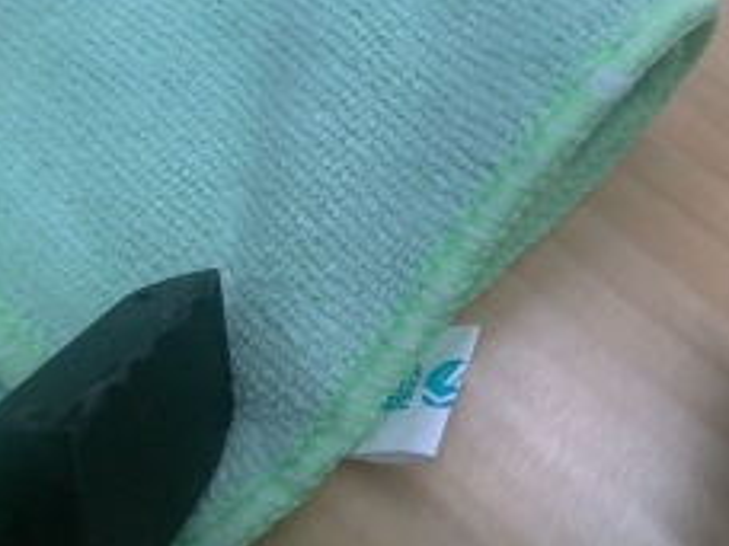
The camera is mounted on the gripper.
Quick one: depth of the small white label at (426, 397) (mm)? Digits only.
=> 97
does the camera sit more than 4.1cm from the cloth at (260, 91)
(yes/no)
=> Yes.
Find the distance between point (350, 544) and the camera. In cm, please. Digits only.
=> 9.8
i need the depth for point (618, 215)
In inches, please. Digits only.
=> 4.6
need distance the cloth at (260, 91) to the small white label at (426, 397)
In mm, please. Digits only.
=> 49
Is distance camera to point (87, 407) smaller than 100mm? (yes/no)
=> Yes.
